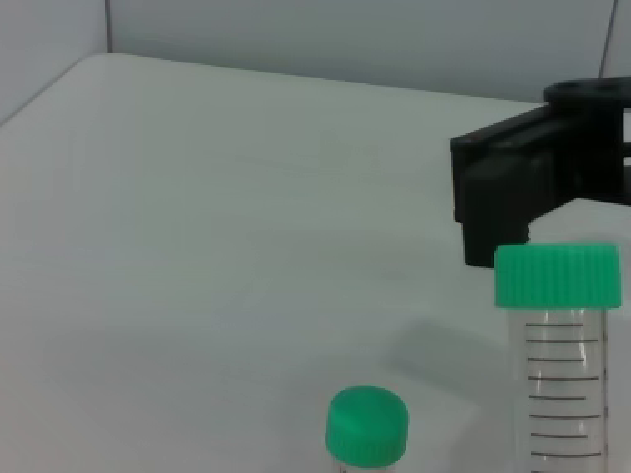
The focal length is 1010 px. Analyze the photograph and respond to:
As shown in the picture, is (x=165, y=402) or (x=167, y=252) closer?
(x=165, y=402)

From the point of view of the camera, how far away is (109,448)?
1.355 ft

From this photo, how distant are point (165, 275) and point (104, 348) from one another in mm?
69

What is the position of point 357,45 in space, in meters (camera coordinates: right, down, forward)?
(0.032, -0.149, 0.787)

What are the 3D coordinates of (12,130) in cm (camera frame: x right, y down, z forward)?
(-19.9, -7.0, 66.7)

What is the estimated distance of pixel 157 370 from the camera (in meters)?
0.459

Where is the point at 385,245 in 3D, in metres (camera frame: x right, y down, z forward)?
(0.039, 0.005, 0.571)

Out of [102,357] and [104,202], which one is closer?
[102,357]

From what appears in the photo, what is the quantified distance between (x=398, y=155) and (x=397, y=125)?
51mm

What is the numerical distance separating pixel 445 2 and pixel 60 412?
461 mm

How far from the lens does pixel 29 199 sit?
0.588 metres

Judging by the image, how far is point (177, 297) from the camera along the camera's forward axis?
51.1cm

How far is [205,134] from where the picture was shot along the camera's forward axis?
68.4 centimetres

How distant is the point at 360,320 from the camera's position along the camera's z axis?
505 millimetres

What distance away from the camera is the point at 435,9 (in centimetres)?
76.4

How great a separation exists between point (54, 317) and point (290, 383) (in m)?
0.122

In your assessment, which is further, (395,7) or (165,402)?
(395,7)

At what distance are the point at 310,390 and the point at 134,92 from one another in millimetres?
359

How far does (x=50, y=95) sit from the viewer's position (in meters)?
0.722

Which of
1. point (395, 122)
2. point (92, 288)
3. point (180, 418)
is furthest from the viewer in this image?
point (395, 122)

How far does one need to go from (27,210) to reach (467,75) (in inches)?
14.50

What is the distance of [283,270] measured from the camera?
21.28 inches

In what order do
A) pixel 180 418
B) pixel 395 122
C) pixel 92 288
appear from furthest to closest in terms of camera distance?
1. pixel 395 122
2. pixel 92 288
3. pixel 180 418
